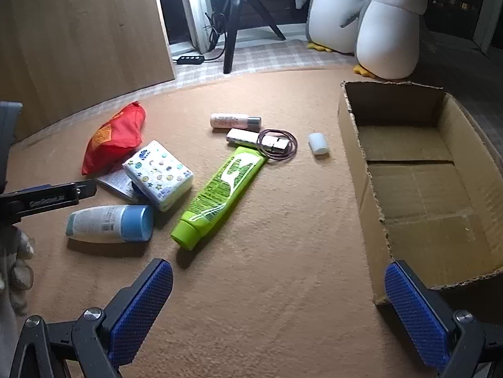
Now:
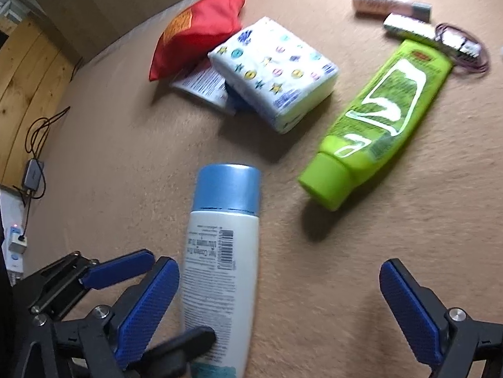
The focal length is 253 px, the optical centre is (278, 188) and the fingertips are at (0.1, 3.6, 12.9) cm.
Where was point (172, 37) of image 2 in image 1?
[99, 145]
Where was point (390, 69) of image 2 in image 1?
[224, 169]
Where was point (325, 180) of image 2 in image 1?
[182, 233]
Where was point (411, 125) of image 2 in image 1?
[231, 201]
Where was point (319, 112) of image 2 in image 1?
[183, 199]
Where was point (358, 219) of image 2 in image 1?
[204, 254]
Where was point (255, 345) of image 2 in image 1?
[159, 334]
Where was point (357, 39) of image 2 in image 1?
[211, 148]
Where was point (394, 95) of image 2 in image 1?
[223, 184]
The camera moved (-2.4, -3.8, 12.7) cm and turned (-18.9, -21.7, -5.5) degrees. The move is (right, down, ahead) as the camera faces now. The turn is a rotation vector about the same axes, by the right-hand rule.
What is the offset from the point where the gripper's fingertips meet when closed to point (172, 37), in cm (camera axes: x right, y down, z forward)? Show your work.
In image 1: (99, 145)
Lens distortion: too large to triangulate
Estimated depth ≈ 19.4 cm
Right of the camera ≈ -10.0 cm
Down from the camera ≈ -14.4 cm
From the fingertips = (right, down, depth) - fingertips = (-10.0, -14.4, 19.4) - (0.1, 3.6, 12.9) = (-10.1, -18.0, 6.5) cm
Between the fingers? no
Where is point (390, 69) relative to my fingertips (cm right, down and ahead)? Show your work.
In image 1: (224, 169)
Lens distortion: too large to triangulate
Estimated depth ≈ 14.5 cm
Right of the camera ≈ 7.6 cm
Down from the camera ≈ -8.0 cm
From the fingertips = (right, down, depth) - fingertips = (7.6, -8.0, 14.5) - (0.1, 3.6, 12.9) = (7.5, -11.6, 1.6) cm
Between the fingers? no
